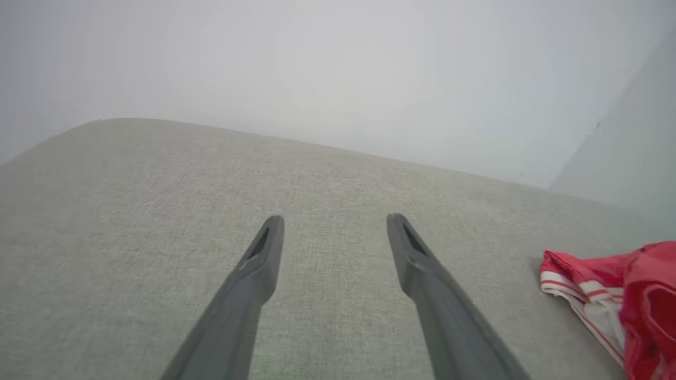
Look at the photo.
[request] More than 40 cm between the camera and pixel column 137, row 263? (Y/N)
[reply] N
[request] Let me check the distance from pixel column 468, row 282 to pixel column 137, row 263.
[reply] approx. 26.1 cm
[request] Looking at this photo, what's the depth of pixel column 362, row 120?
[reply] approx. 55.6 cm
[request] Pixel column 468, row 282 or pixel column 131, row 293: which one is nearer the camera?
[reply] pixel column 131, row 293
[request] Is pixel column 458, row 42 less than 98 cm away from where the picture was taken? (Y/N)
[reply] Y
